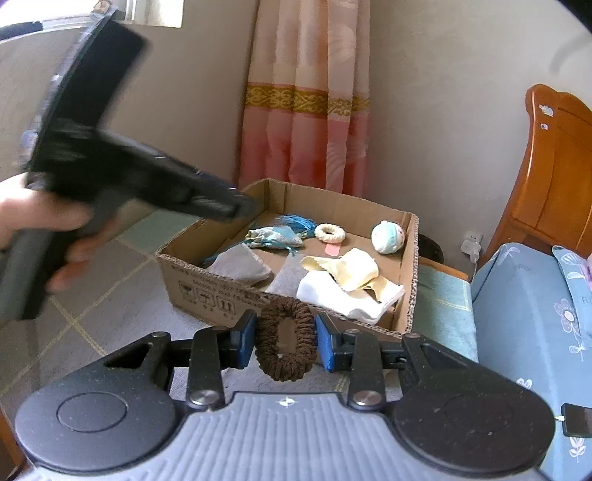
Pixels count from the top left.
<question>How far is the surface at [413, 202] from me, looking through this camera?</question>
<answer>103.0 cm</answer>
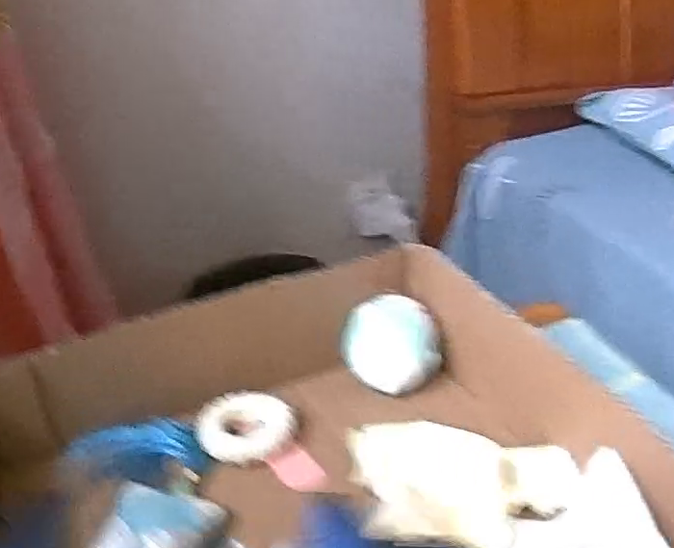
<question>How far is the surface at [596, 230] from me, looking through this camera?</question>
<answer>83.5 cm</answer>
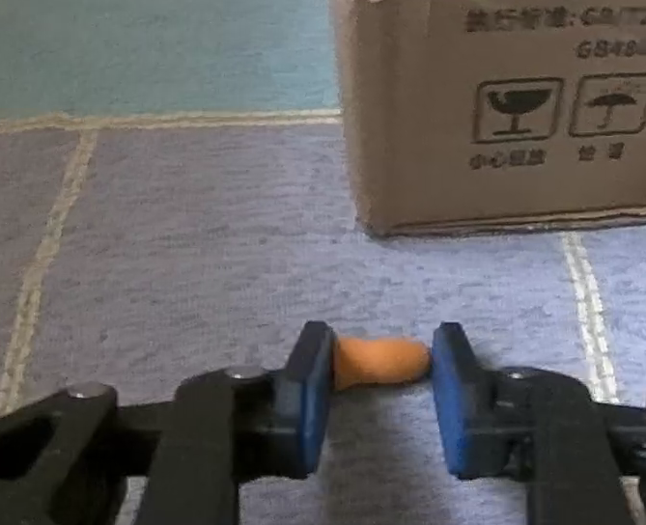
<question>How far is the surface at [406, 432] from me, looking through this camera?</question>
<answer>15.8 cm</answer>
